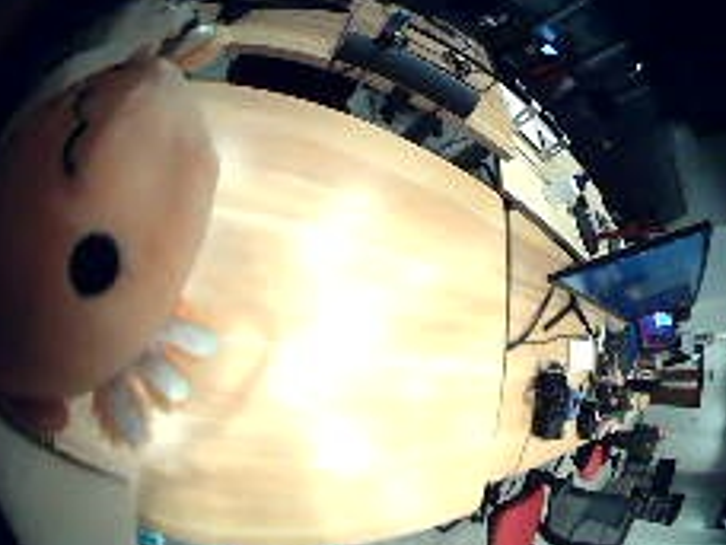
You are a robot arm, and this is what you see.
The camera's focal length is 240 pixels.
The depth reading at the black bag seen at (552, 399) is 54.8 cm.
